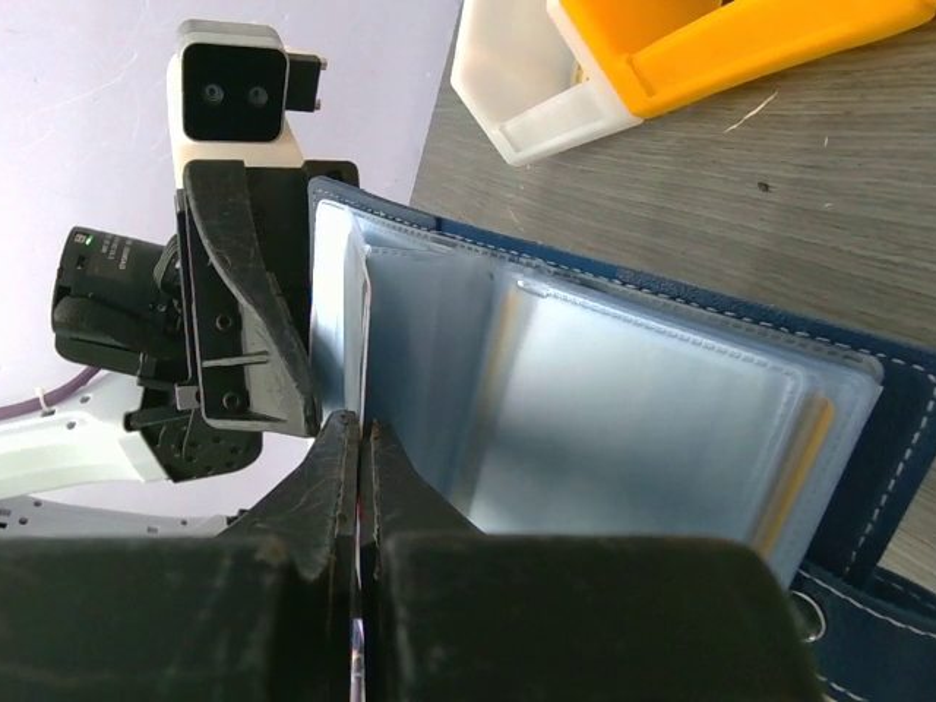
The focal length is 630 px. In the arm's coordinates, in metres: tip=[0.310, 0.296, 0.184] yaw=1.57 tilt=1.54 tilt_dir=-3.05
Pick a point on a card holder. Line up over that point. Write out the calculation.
Card holder: pixel (889, 635)
Spot straight below the gripper: (865, 511)
Error right in the picture ≈ 0.049 m
Error up in the picture ≈ -0.050 m
Picture right, in the arm's axes = (cos(yaw), sin(yaw)) = (cos(1.57), sin(1.57)) = (0.001, 1.000)
Picture up, in the arm's axes = (-sin(yaw), cos(yaw)) = (-1.000, 0.001)
Move = error right × picture right + error up × picture up = 0.049 × (0.001, 1.000) + (-0.050) × (-1.000, 0.001) = (0.050, 0.049) m
Target = tip + move = (0.310, 0.296) + (0.050, 0.049) = (0.360, 0.345) m
Distance to move = √(0.050² + 0.049²) = 0.070 m
Already lined up (within 0.02 m)? 0.070 ≥ 0.02, so no
